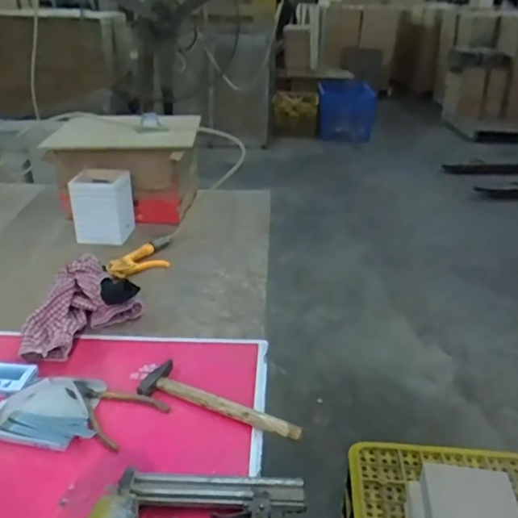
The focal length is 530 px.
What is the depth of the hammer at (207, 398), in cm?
74.4
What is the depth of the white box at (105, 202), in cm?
122.5
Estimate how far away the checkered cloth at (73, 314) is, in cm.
91.9
